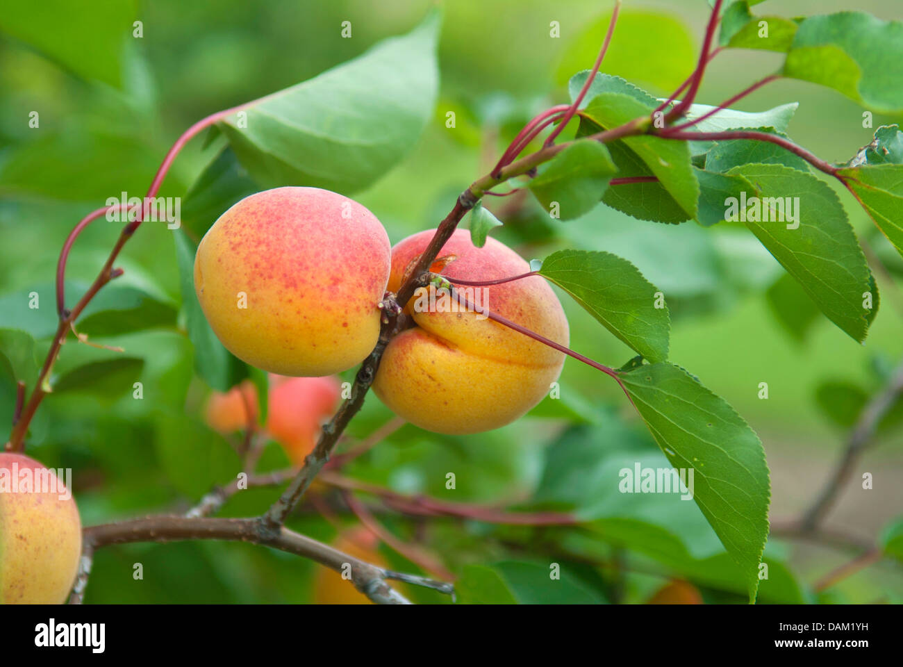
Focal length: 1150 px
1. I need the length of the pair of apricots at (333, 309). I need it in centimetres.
9.0
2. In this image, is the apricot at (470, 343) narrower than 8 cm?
Yes
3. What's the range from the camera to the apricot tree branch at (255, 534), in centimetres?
29.6
